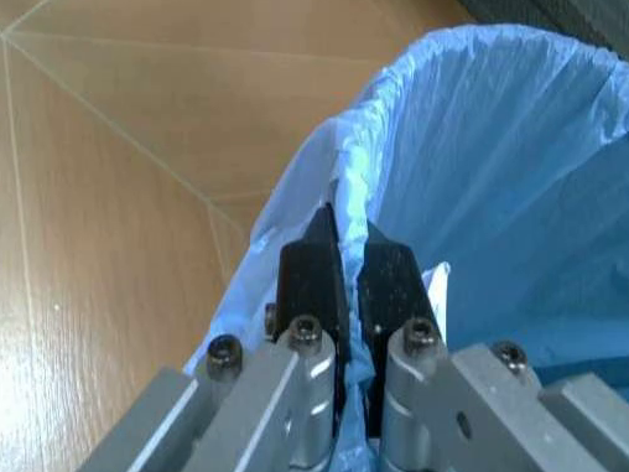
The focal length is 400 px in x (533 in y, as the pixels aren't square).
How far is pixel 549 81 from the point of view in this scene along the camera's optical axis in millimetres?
186

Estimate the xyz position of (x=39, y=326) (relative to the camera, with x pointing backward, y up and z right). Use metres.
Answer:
(-0.268, -0.046, -0.189)

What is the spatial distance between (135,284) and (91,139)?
105mm

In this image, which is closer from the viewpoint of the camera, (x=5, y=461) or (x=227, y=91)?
(x=5, y=461)

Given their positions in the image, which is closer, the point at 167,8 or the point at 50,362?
the point at 50,362

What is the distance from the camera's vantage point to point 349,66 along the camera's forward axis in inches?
20.94

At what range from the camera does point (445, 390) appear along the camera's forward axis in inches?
3.04

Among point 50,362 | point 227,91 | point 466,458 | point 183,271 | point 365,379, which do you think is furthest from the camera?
point 227,91

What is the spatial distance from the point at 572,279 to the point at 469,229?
0.206 feet

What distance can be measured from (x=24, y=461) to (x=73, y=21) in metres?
0.29

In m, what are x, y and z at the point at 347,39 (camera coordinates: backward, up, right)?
(-0.550, 0.204, 0.045)

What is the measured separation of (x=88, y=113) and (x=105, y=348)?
158mm

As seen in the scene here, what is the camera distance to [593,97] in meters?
0.19

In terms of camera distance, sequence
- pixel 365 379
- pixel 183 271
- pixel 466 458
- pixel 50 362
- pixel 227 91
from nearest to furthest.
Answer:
pixel 466 458 < pixel 365 379 < pixel 50 362 < pixel 183 271 < pixel 227 91

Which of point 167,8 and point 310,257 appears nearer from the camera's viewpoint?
point 310,257

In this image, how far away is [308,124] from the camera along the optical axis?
0.46 metres

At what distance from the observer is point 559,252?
23.1cm

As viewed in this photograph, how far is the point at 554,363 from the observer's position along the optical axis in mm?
239

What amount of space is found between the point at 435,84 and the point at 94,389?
26.0 cm

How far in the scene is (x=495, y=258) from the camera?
24.3cm

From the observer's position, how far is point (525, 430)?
0.206ft

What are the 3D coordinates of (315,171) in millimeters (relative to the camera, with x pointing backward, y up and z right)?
(-153, 19, 0)

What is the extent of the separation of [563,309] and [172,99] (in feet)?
1.14
